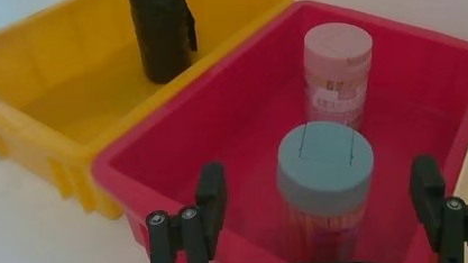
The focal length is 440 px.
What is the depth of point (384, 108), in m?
0.39
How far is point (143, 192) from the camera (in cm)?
22.3
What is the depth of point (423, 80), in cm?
37.4
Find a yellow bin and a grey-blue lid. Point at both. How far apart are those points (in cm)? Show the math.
Yellow bin: pixel (49, 87), depth ≈ 38.4 cm
Grey-blue lid: pixel (324, 156), depth ≈ 22.4 cm
Offset across the image ≈ 23.4 cm
Depth offset = 38.4 − 22.4 = 16.0 cm
Straight-line distance = √(offset across the image² + depth offset²) = √(23.4² + 16.0²) = 28.3 cm
